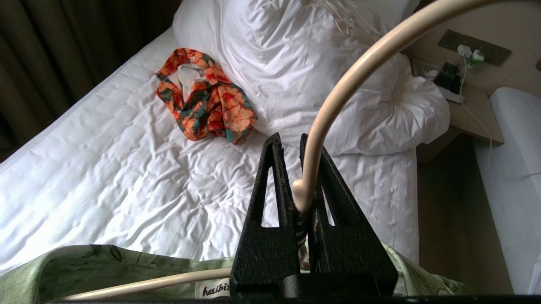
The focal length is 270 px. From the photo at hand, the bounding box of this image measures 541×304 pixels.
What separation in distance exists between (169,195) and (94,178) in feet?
0.671

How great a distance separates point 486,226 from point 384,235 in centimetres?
91.1

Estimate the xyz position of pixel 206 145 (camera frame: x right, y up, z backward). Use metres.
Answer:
(-0.209, 0.024, -0.880)

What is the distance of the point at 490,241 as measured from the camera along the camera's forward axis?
1.267 meters

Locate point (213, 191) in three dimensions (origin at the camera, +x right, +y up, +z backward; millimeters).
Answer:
(-168, -114, -785)

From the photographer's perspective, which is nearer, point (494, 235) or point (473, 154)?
point (494, 235)

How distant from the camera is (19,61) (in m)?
1.222

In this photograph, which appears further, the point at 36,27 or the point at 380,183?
the point at 36,27

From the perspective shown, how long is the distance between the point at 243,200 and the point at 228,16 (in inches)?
23.98

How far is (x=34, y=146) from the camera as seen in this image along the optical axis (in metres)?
0.759

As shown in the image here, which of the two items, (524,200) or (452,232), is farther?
(452,232)

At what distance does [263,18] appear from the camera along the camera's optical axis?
804 millimetres

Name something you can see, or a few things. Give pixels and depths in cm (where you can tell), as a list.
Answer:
- shirt collar (213, 291)
- bunched white duvet (321, 71): 80.6 cm
- thin cream wire hanger (338, 97)

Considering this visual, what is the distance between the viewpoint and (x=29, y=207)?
0.657 meters

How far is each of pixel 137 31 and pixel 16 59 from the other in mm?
698

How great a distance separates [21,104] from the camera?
1.230 meters

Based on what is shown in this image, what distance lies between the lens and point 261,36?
2.701 ft

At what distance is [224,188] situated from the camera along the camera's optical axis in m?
0.797
